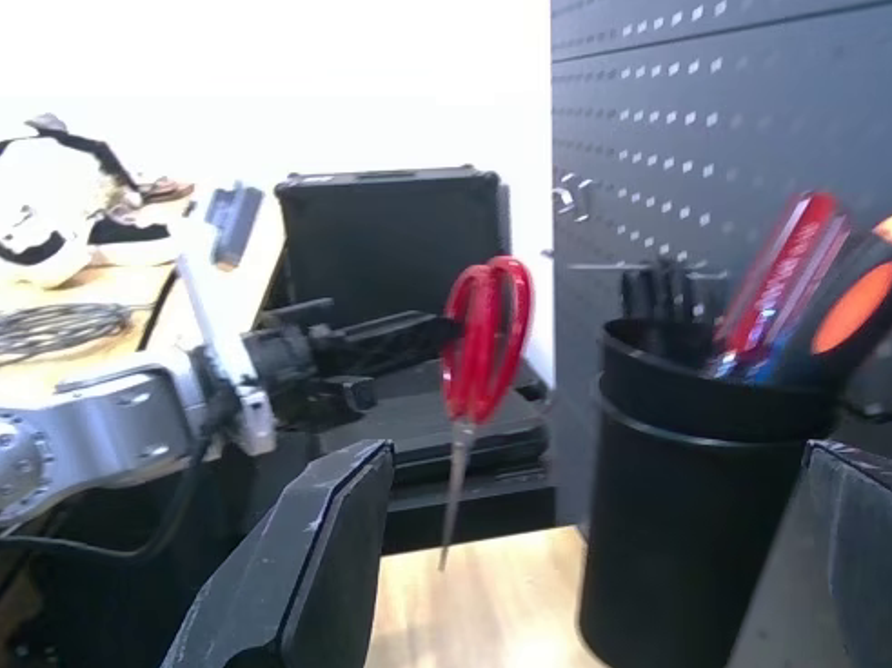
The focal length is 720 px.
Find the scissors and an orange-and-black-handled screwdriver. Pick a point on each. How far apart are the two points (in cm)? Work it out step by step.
Scissors: pixel (476, 369), depth ~ 37.8 cm
Orange-and-black-handled screwdriver: pixel (882, 278), depth ~ 20.3 cm
Difference across the image ~ 13.1 cm
Depth difference = 37.8 - 20.3 = 17.5 cm
Straight-line distance = sqrt(difference across the image**2 + depth difference**2) = sqrt(13.1**2 + 17.5**2) = 21.9 cm
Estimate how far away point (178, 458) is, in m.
0.326
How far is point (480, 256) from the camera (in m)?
1.569
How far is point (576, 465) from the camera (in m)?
0.677
